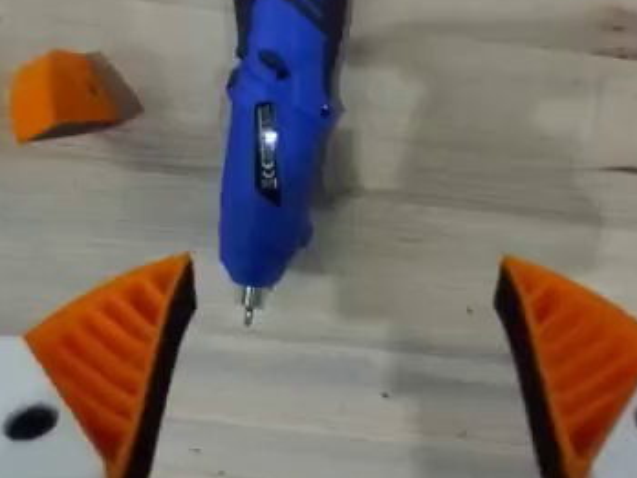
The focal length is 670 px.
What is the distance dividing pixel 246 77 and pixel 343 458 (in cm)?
23.4

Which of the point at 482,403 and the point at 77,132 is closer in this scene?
the point at 77,132

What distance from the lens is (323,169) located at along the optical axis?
0.373 m

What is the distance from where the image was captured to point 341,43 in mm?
359

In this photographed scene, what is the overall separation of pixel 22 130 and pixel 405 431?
0.269 meters

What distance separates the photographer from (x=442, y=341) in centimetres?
39.3

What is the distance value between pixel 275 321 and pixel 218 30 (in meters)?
0.166

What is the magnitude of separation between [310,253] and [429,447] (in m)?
0.141

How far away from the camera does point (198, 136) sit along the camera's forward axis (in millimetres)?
371

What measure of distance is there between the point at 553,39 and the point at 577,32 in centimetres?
1.3

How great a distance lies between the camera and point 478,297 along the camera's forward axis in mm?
387

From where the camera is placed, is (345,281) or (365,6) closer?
(365,6)

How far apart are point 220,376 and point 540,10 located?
0.897 feet

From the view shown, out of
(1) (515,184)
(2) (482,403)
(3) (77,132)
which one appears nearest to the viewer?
(3) (77,132)

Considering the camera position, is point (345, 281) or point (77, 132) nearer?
point (77, 132)

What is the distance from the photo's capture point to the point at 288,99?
32.6 centimetres

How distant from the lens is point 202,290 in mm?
389

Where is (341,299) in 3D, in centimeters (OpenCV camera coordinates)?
(1.3, 3.5, 38.9)

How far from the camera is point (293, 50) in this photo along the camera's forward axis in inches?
12.67

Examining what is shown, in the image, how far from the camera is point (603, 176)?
0.370 meters

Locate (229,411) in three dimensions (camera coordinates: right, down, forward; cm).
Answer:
(-5.3, 10.4, 40.5)

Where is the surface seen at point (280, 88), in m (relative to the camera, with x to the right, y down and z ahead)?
(-0.018, -0.073, 0.324)

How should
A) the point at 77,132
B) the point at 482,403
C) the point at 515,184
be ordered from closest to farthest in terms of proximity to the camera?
the point at 77,132, the point at 515,184, the point at 482,403
